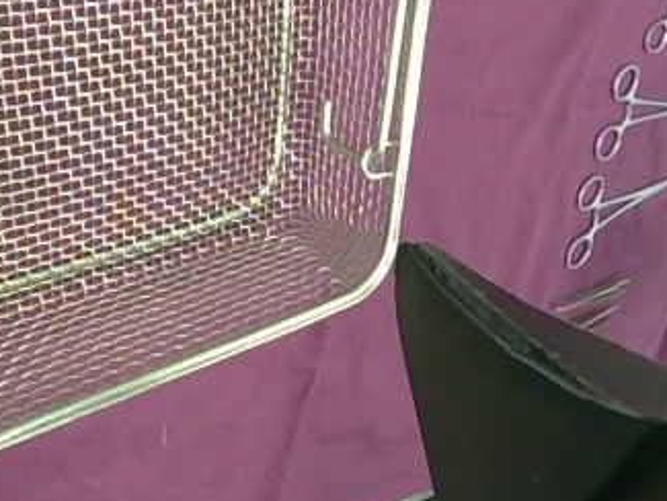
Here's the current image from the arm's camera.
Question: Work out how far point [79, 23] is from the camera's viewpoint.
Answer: about 29.3 centimeters

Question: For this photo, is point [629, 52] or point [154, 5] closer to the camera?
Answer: point [154, 5]

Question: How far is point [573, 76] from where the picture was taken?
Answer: about 56.0 centimeters

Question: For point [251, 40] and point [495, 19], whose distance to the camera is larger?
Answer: point [495, 19]

